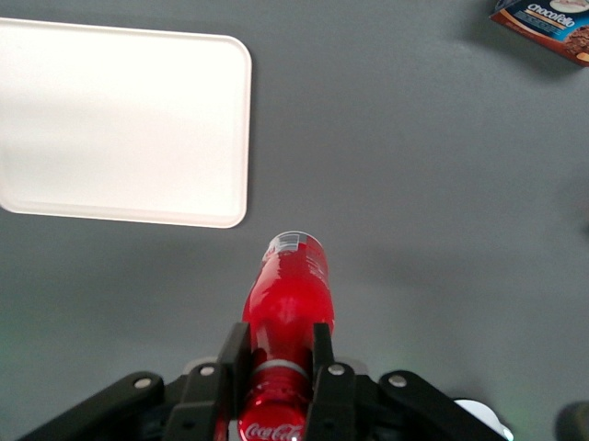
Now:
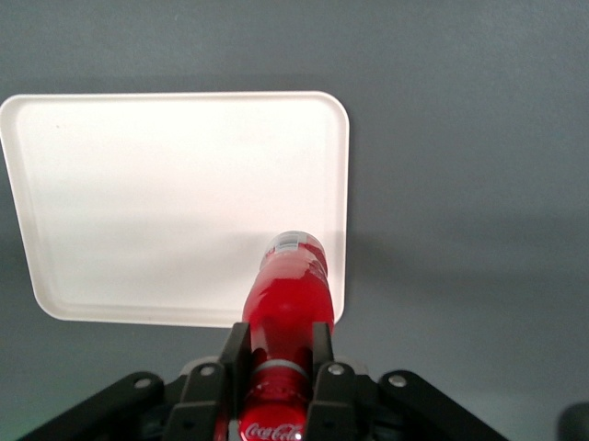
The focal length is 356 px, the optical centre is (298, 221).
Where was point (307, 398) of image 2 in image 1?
on the gripper
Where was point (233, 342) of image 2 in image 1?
on the gripper
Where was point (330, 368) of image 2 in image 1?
on the gripper
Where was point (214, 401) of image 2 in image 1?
on the gripper
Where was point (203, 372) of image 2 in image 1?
on the gripper
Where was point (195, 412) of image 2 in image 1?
on the gripper
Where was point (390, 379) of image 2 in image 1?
on the gripper
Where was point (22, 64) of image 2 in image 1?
out of view
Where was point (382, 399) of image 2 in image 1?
on the gripper
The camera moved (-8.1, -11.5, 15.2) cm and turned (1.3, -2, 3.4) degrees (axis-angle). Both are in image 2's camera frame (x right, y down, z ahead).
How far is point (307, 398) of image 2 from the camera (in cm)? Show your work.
In image 1: it moves with the camera, so can't triangulate
Depth by eye ≈ 12.6 cm
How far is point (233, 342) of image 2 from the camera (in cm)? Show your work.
In image 1: it moves with the camera, so can't triangulate
Depth by eye ≈ 13.2 cm
